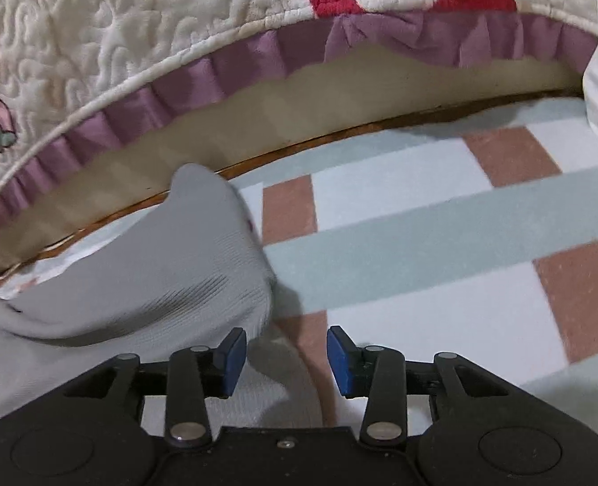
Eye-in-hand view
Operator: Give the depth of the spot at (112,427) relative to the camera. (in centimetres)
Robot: That's 5 centimetres.
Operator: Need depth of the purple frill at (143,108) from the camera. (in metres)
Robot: That's 0.26 metres.
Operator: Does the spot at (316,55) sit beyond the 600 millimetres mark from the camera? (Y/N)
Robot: N.
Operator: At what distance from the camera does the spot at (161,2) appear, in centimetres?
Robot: Somewhere near 19 centimetres.
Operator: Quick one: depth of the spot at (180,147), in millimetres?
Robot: About 301 millimetres.
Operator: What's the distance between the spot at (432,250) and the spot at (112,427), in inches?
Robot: Around 8 inches.
